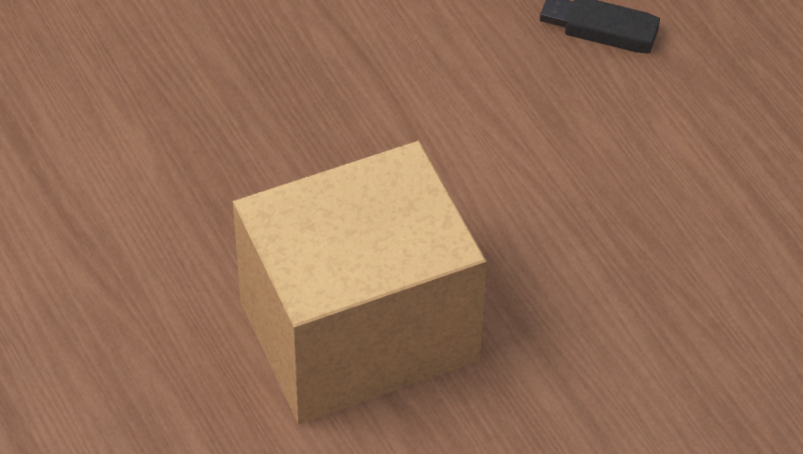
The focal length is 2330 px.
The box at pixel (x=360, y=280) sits 836 millimeters from the camera.
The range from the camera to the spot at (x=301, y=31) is 996 millimeters.
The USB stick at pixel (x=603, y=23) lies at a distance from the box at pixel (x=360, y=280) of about 210 millimeters.
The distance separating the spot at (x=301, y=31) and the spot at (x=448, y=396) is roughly 194 millimeters.
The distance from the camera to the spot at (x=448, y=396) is 885 millimeters.
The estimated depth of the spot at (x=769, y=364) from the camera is 896 millimeters.
